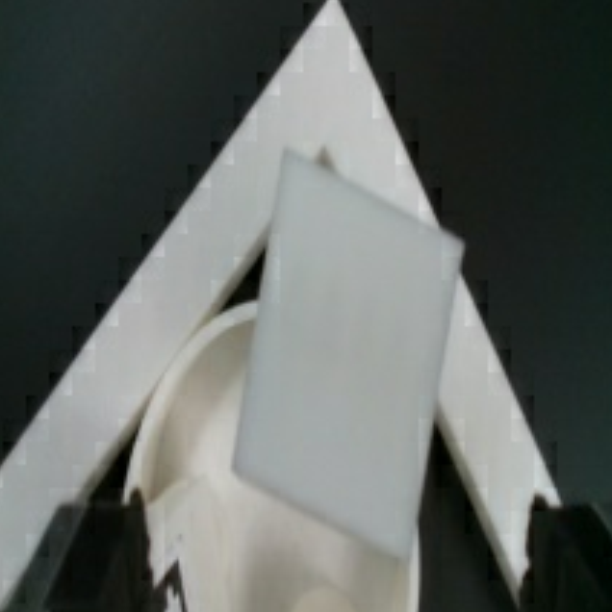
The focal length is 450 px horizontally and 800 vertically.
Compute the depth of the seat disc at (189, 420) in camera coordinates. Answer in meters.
I'd say 0.168 meters.
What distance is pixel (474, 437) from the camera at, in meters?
Somewhere near 0.149 meters.
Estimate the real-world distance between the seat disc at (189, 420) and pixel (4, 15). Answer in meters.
They're about 0.117 meters apart.
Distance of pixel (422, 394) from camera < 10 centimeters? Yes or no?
yes
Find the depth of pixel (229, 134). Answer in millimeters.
Somewhere near 179 millimeters.
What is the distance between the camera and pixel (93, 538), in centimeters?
Pixel (93, 538) sits about 7.5 centimeters away.
